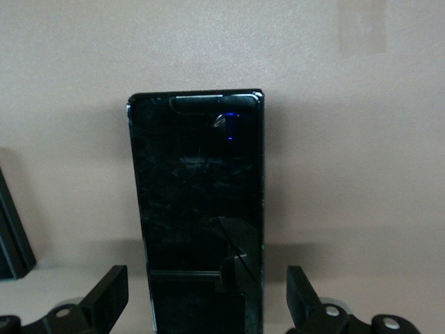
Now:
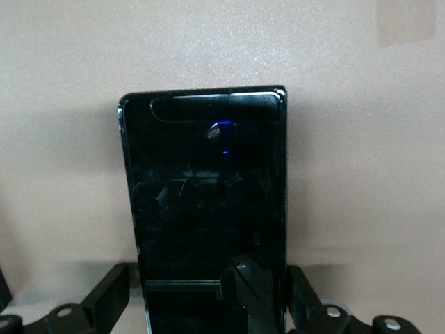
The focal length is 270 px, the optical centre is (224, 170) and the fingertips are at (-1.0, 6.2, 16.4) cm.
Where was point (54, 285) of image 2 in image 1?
[72, 254]
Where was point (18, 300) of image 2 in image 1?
[41, 264]
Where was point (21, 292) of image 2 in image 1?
[44, 258]
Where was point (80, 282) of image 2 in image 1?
[93, 253]
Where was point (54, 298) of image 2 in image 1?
[71, 267]
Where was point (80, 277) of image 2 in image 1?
[93, 248]
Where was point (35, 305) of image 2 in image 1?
[56, 270]
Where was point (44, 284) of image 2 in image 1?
[63, 252]
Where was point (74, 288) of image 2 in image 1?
[89, 258]
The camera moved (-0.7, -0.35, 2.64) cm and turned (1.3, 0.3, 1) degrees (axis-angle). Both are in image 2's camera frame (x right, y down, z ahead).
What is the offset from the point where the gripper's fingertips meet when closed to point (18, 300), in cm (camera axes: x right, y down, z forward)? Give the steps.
Match in image 1: (41, 264)
Lens distortion: small
With the camera's turn undone = (41, 264) rotated by (-1.3, -0.3, -1) degrees = (39, 275)
Shift in y = 275 − 300 = -25 px
Pixels from centre = 275 − 170 = 105 px
Depth = (focal length × move down − pixels from centre × move ahead) ÷ shift = (270 × (-0.35) − 105 × 2.64) ÷ (-25) = (-94.5 − 277.2) ÷ (-25) = -371.7 ÷ (-25) = 14.9 cm
Right of the camera = (x − centre x) × depth ÷ focal length = (18 − 224) × 14.9 ÷ 270 = -11.4 cm
Down from the camera = (y − centre y) × depth ÷ focal length = (300 − 170) × 14.9 ÷ 270 = 7.2 cm
From the fingertips = (right, down, depth) − fingertips = (-11.4, 7.2, 14.9) − (-1.0, 6.2, 16.4) = (-10.4, 1.0, -1.5) cm
Between the fingers? no
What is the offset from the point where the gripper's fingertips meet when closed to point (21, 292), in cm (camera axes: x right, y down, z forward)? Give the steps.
Match in image 1: (44, 258)
Lens distortion: small
With the camera's turn undone = (44, 258) rotated by (-1.3, -0.3, -1) degrees = (42, 268)
Shift in y = 268 − 292 = -24 px
Pixels from centre = 268 − 170 = 98 px
Depth = (focal length × move down − pixels from centre × move ahead) ÷ shift = (270 × (-0.35) − 98 × 2.64) ÷ (-24) = (-94.5 − 258.72) ÷ (-24) = -353.22 ÷ (-24) = 14.7 cm
Right of the camera = (x − centre x) × depth ÷ focal length = (21 − 224) × 14.7 ÷ 270 = -11.1 cm
Down from the camera = (y − centre y) × depth ÷ focal length = (292 − 170) × 14.7 ÷ 270 = 6.6 cm
From the fingertips = (right, down, depth) − fingertips = (-11.1, 6.6, 14.7) − (-1.0, 6.2, 16.4) = (-10.1, 0.4, -1.7) cm
Between the fingers? no
